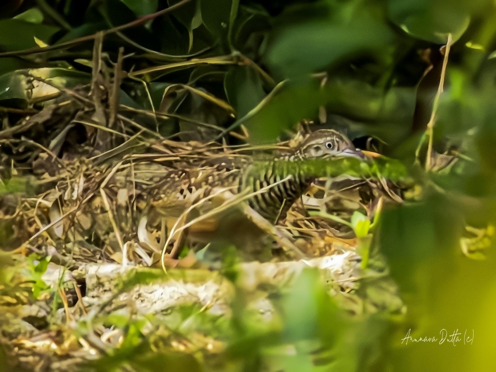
Say the depth of the green leaf near (325, 44). Answer in inches. Digits only.
11.1

What is the maximum extent of the thin stick near (436, 104), in inches? Digits only.
3.3

dist the green leaf near (325, 44) to the thin stick near (436, 104), in inches? Digits only.
3.0

To grasp the bird, what opening width is needed, in inches? Digits only.
2.4

